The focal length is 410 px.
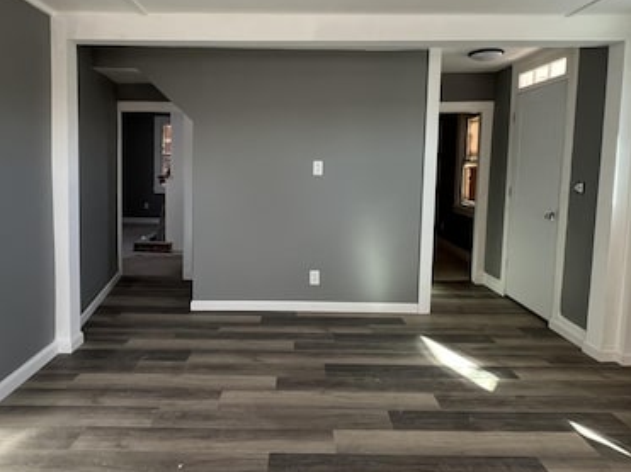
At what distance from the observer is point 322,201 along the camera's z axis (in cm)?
366

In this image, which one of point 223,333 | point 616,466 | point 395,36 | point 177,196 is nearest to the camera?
point 616,466

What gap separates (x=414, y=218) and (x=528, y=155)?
1359mm

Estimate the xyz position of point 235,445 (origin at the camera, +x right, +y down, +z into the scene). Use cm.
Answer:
(-39, 99, 209)

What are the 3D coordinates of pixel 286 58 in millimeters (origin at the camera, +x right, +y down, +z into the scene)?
(-250, -1532, 3378)

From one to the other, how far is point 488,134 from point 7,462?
16.0 ft

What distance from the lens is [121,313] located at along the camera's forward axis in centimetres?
375

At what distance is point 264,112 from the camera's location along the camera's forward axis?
346 centimetres

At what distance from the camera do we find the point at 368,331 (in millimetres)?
3470

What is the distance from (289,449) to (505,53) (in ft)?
12.2

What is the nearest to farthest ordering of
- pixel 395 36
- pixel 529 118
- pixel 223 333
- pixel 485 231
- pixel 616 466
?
pixel 616 466
pixel 395 36
pixel 223 333
pixel 529 118
pixel 485 231

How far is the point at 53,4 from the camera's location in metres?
2.44

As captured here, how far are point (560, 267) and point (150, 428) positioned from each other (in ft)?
10.8

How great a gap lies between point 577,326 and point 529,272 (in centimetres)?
78

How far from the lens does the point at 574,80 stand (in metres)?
3.33

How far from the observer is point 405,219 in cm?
371

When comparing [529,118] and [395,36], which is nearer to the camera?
[395,36]

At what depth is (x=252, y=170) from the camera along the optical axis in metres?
3.56

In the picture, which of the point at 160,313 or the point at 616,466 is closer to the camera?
the point at 616,466

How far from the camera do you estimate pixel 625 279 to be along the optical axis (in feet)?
9.94

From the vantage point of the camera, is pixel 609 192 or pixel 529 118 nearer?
pixel 609 192

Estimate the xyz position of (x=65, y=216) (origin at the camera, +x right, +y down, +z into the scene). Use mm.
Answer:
(-1746, -153, 2813)

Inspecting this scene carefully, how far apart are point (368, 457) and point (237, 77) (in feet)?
9.43
